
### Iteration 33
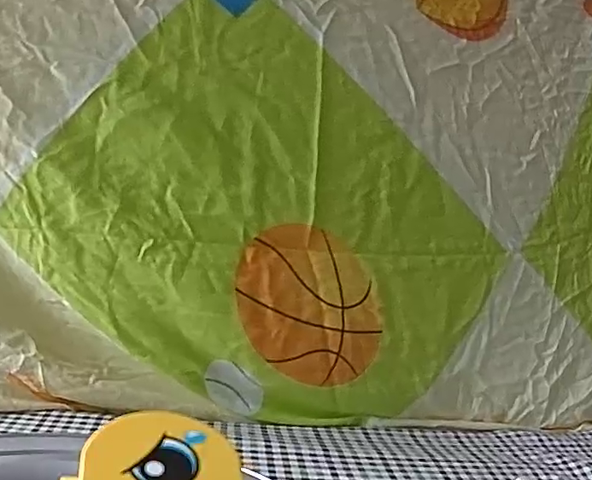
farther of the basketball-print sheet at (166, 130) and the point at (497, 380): point at (497, 380)

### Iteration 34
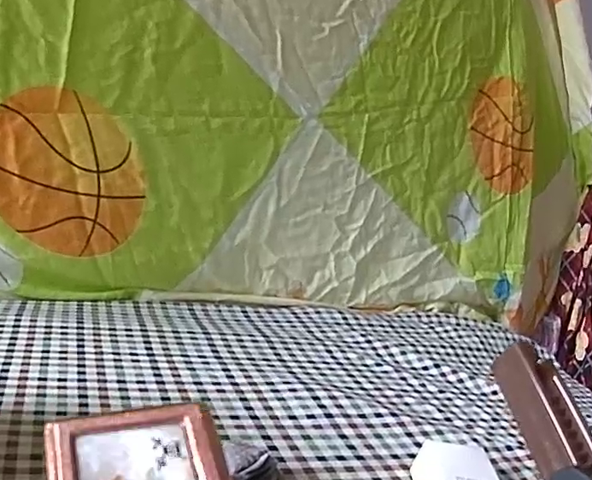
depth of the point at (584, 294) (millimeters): 771

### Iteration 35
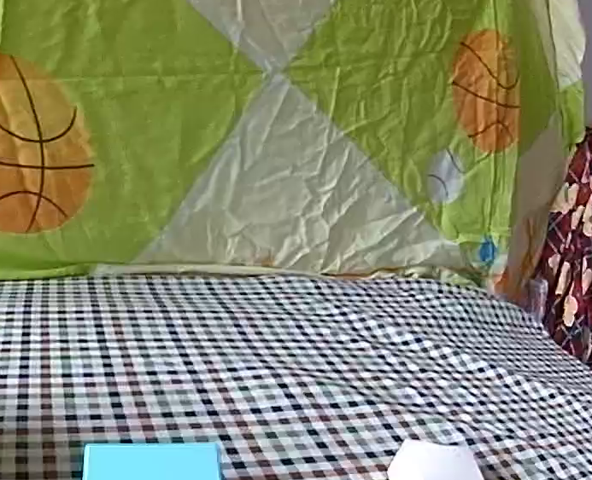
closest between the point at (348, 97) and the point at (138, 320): point at (138, 320)

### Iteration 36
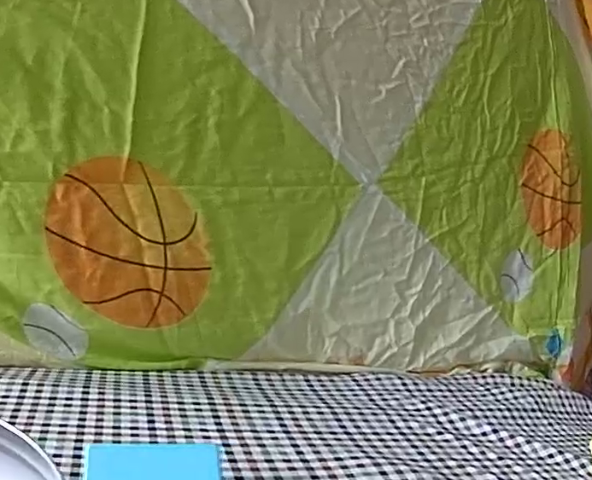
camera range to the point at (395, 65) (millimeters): 544
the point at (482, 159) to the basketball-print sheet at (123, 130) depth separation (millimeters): 172
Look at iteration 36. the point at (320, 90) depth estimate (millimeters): 509
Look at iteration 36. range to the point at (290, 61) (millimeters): 493
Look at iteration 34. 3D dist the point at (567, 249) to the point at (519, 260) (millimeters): 185
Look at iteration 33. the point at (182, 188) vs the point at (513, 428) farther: point at (513, 428)
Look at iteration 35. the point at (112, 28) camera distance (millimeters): 391
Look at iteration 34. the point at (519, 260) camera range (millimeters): 698
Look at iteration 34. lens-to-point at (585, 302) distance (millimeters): 765
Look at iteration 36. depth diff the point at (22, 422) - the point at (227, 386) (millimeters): -149
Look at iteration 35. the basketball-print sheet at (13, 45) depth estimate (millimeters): 352
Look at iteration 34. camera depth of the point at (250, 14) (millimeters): 484
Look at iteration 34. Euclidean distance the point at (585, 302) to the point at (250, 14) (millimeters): 654
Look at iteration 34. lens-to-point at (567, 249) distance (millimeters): 809
